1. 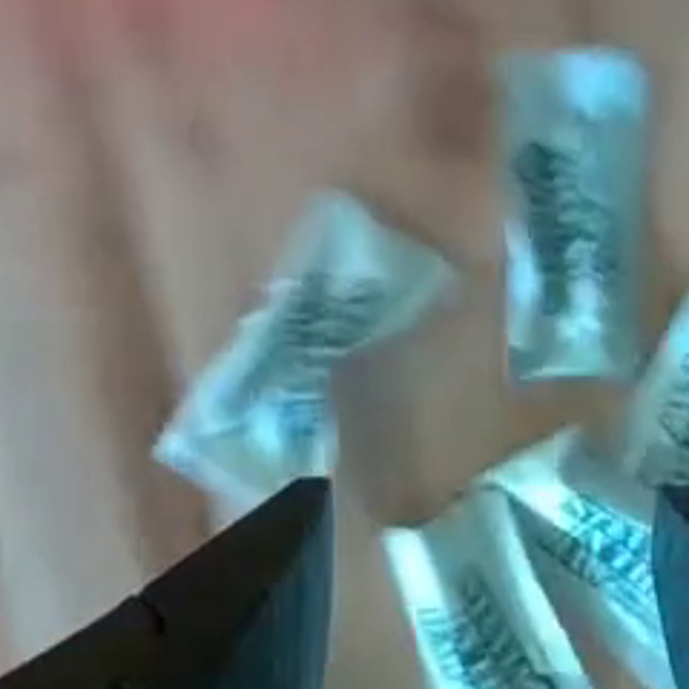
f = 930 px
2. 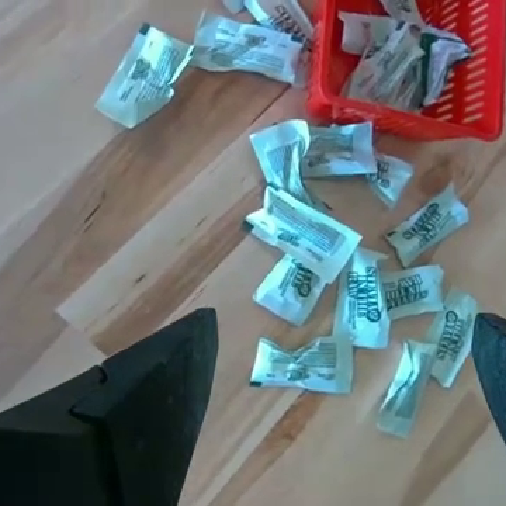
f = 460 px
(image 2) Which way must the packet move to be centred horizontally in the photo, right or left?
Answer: Right.
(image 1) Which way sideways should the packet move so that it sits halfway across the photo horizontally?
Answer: Left.
